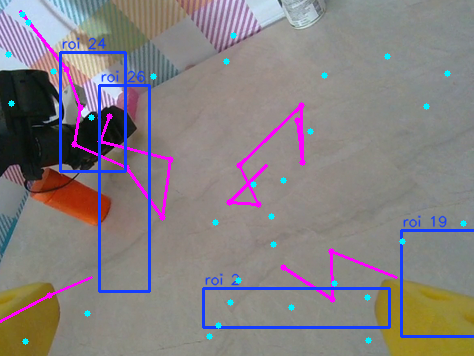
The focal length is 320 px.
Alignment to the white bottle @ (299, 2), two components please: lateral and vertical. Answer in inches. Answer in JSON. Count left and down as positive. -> {"left_in": -4.4, "down_in": -3.7}
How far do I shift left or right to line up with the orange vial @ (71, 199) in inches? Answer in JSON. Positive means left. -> {"left_in": 8.3}
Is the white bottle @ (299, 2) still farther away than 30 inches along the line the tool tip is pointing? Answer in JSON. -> {"answer": false}
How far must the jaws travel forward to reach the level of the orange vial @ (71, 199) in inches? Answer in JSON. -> {"answer_in": 13.7}
